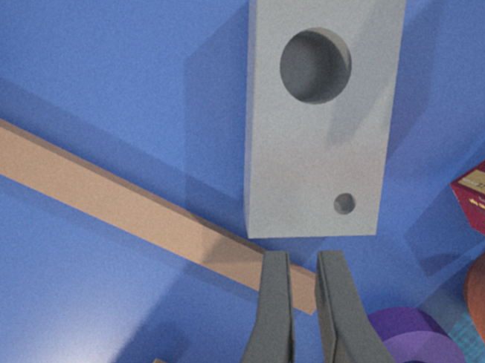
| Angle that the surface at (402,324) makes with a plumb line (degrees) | 0 |
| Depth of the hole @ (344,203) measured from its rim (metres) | 0.004 |
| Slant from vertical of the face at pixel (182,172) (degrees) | 90 |
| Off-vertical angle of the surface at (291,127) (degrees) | 90 |
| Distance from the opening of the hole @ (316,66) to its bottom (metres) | 0.025 |
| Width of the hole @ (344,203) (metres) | 0.009 |
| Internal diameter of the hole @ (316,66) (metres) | 0.027 |
